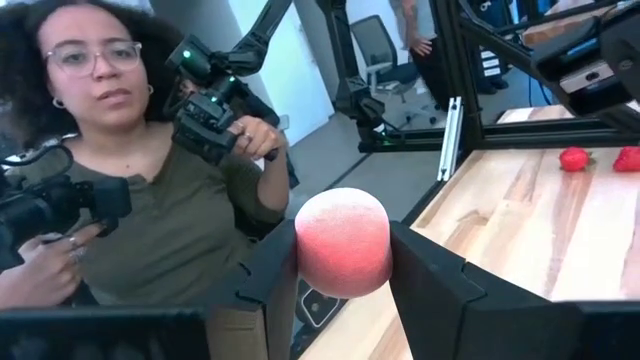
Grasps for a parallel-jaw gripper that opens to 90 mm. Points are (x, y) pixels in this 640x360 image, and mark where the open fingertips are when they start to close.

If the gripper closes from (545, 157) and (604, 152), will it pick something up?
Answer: No

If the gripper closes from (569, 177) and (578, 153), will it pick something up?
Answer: Yes

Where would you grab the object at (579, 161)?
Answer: [[544, 166], [606, 161]]

